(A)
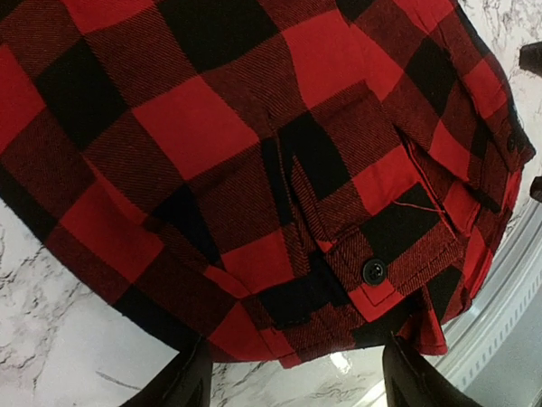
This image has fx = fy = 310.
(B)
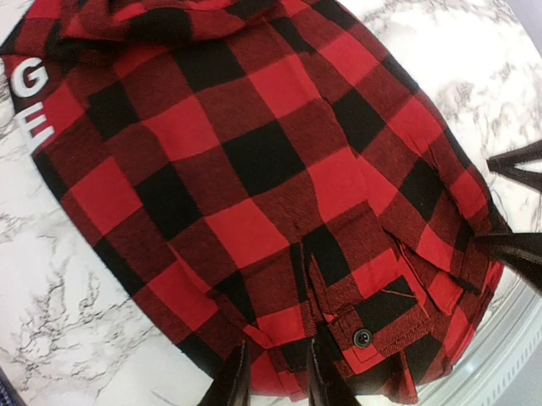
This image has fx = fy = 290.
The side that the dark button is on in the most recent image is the right.
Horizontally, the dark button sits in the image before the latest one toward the right.
